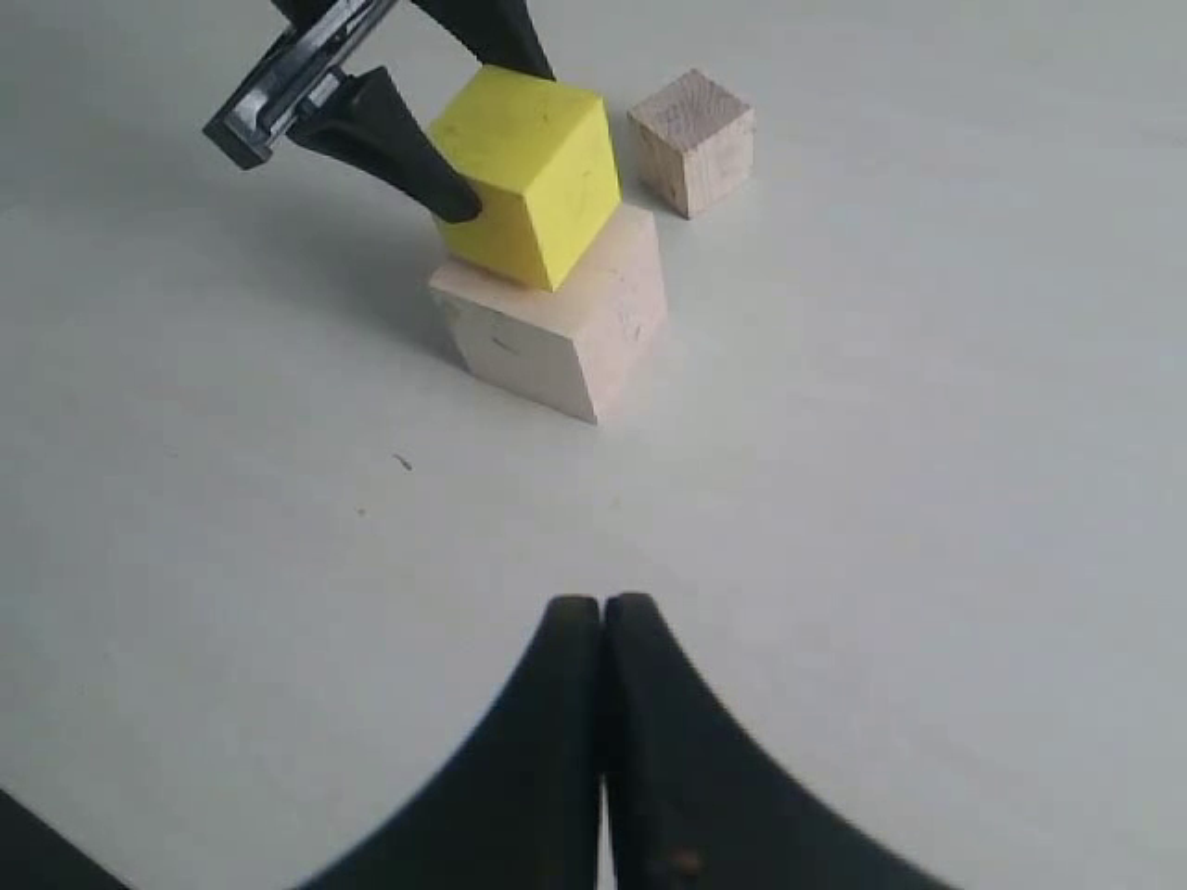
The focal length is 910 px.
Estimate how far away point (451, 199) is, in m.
0.359
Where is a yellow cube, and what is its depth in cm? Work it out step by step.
Location: (525, 138)
Opposite edges: (482, 266), (558, 83)
Apparent span = √((558 - 482)² + (266 - 83)²) = 198 px
Physical span ≈ 8.6 cm
Depth = focal length · physical span / apparent span = 910 · 8.6 / 198 = 39.5 cm
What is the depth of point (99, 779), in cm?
41.2
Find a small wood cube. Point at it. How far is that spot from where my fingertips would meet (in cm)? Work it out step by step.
Where the fingertips would meet: pixel (602, 667), depth ≈ 12.0 cm
Small wood cube: pixel (694, 128), depth ≈ 49.3 cm
Ahead = object depth - fingertip depth = 49.3 - 12.0 = 37.3 cm
Right of the fingertips ≈ 5.4 cm
Down from the fingertips ≈ -18.5 cm
Distance = √(ahead² + right² + down²) = √(37.3² + 5.4² + (-18.5)²) = 42.0 cm
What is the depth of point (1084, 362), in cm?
43.7
